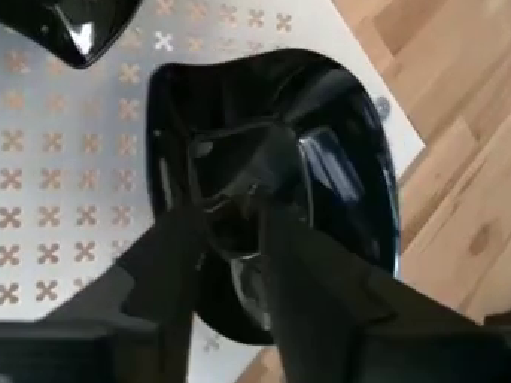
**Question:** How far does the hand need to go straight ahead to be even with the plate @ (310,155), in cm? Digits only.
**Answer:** 3.1

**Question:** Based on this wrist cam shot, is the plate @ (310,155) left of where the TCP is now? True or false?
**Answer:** False

